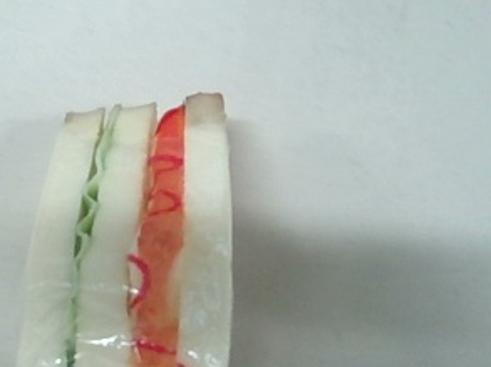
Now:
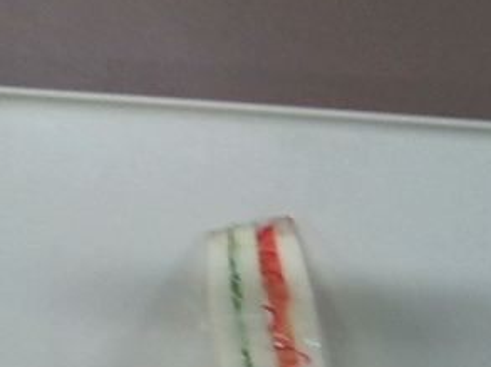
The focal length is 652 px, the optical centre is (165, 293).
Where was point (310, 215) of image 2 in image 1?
[300, 118]
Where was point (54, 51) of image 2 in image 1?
out of view
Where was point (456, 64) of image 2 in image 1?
out of view
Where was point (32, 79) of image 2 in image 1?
out of view
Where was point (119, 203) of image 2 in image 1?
out of view
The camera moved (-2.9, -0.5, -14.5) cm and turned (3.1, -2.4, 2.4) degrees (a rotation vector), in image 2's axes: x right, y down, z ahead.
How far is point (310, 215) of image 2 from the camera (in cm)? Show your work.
Same point in image 1: (300, 118)
Lens distortion: small
Corrected for the turn = (300, 118) rotated by (-3.1, 2.4, -2.4) degrees = (320, 148)
Shift in y = 148 - 215 = -67 px
Pixels from centre = 148 - 293 = -145 px
Depth = (focal length · move down - pixels from centre · move ahead) / shift = (652 · (-0.5) - (-145) · (-14.5)) / (-67) = (-326 - 2102.5) / (-67) = -2428.5 / (-67) = 36.2 cm
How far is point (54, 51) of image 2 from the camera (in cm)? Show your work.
Same point in image 1: out of view, so can't triangulate
Depth by eye ≈ 35.0 cm
